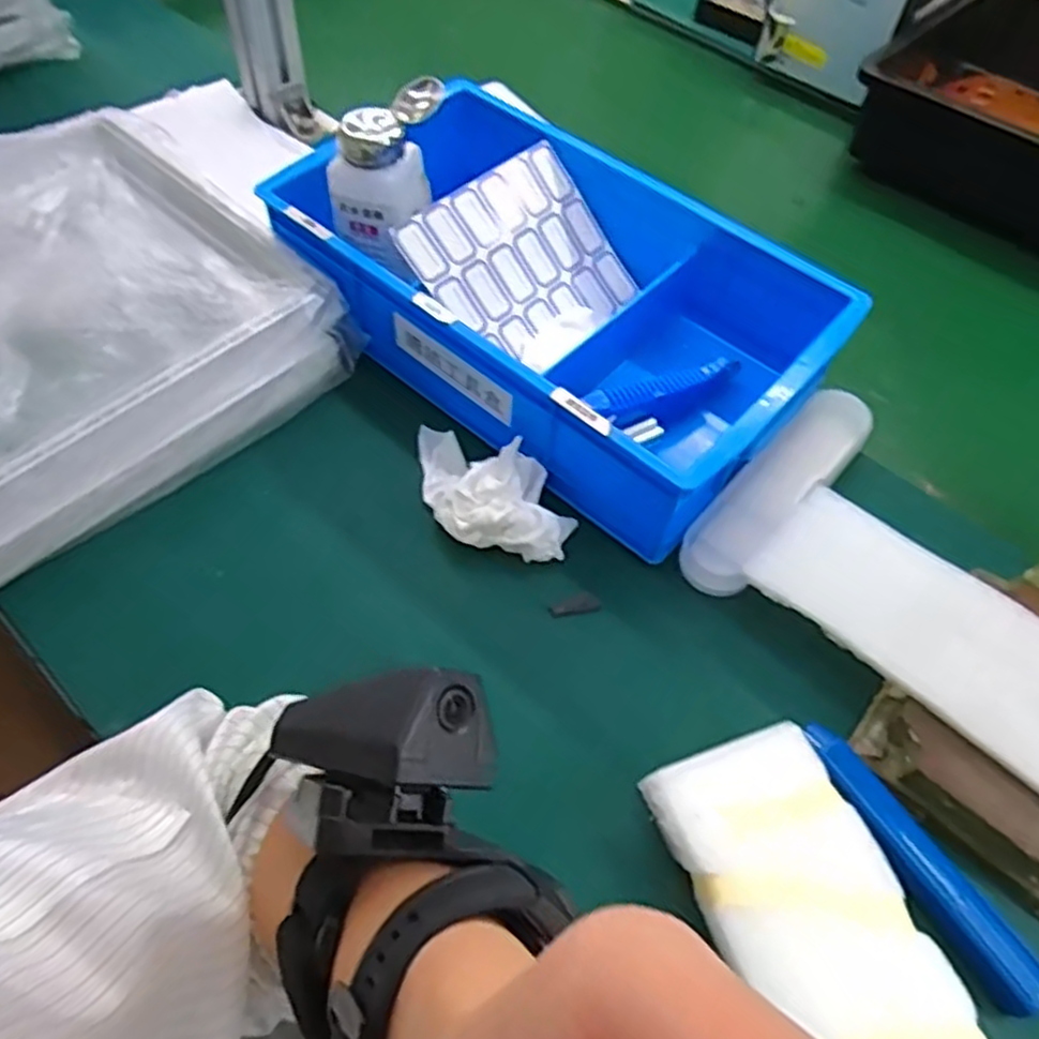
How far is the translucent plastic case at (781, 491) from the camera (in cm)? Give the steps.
Opposite edges: (852, 394), (691, 586)
Actual span ≈ 15.5 cm
Span in the image = sqrt((852 - 691)^2 + (586 - 394)^2) = 251 px
Focal length ≈ 790 px
Depth = focal length * actual span / span in the image = 790 * 15.5 / 251 = 48.8 cm
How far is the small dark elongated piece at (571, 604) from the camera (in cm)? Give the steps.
Opposite edges: (548, 610), (601, 602)
Actual span ≈ 3.1 cm
Span in the image = sqrt((601 - 548)^2 + (610 - 602)^2) = 54 px
Depth = focal length * actual span / span in the image = 790 * 3.1 / 54 = 45.4 cm
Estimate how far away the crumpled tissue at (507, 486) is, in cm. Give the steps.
Opposite edges: (434, 519), (575, 519)
Actual span ≈ 8.4 cm
Span in the image = 575 - 434 = 141 px
Depth = focal length * actual span / span in the image = 790 * 8.4 / 141 = 47.1 cm
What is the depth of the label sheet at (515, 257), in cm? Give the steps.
Opposite edges: (459, 187), (567, 355)
Actual span ≈ 14.1 cm
Span in the image = sqrt((567 - 459)^2 + (355 - 187)^2) = 200 px
Depth = focal length * actual span / span in the image = 790 * 14.1 / 200 = 55.7 cm
